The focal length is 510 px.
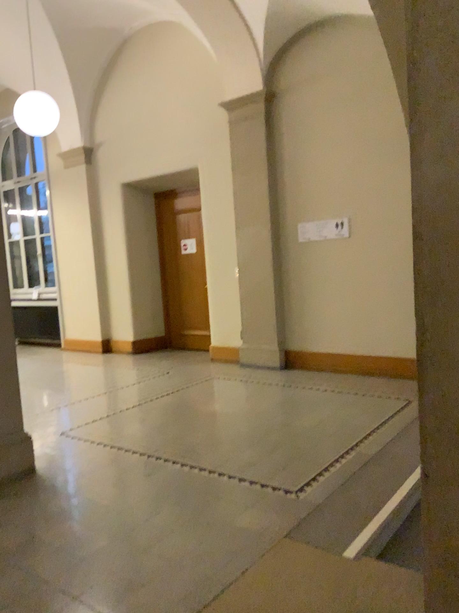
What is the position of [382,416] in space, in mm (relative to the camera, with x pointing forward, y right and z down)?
(4117, 1250, 947)

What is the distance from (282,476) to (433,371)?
2170 mm

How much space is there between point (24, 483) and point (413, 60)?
3.23 meters

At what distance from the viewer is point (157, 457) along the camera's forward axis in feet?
11.6

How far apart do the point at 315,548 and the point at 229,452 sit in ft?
4.19

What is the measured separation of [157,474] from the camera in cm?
328

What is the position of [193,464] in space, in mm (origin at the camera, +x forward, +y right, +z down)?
(3398, -233, 1101)

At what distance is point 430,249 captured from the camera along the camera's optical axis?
1.19 metres

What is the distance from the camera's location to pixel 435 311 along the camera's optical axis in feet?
3.89

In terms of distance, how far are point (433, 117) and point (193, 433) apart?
3.26 metres

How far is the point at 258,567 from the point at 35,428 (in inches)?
105

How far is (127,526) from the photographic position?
8.67 ft

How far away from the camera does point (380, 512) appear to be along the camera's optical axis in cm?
260

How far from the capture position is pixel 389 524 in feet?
8.46

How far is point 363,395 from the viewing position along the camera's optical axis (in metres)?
4.91

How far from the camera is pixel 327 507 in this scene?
270 cm

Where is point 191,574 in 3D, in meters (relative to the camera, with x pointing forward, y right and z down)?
(2.22, -0.16, 1.20)

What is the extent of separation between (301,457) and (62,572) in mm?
1709
